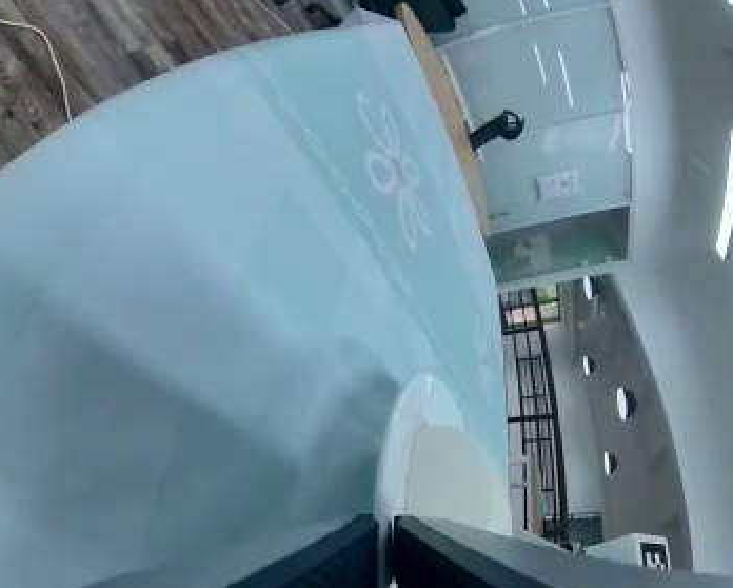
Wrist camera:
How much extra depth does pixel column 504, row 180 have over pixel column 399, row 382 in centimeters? 312.5
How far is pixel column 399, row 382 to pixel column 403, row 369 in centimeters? 1.2
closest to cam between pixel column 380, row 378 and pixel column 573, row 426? pixel column 380, row 378
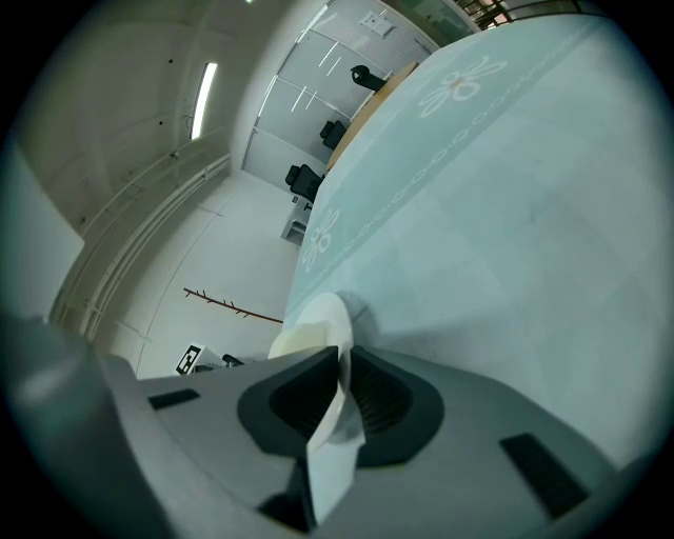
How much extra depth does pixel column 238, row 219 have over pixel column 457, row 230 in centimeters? 263.8
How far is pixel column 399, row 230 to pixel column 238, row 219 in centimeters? 345.5
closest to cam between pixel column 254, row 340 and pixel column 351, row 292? pixel column 351, row 292
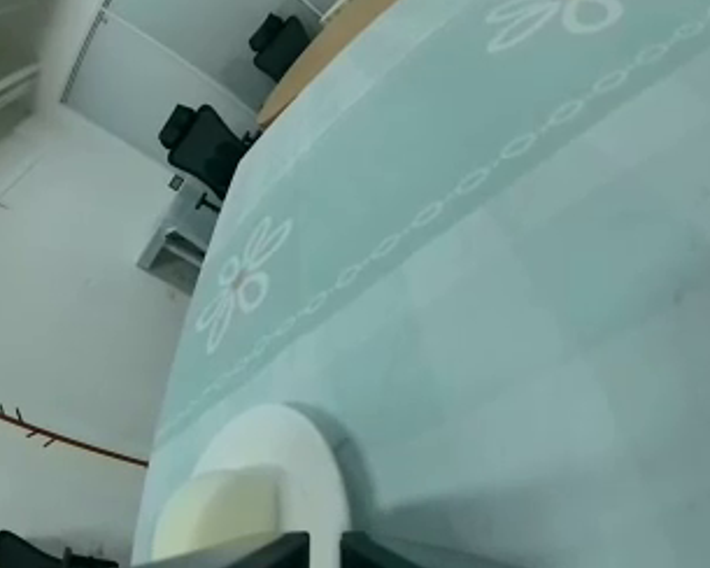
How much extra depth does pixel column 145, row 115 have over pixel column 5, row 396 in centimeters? 158.2
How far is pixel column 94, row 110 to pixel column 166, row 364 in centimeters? 273.7
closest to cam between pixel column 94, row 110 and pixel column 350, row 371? pixel column 350, row 371
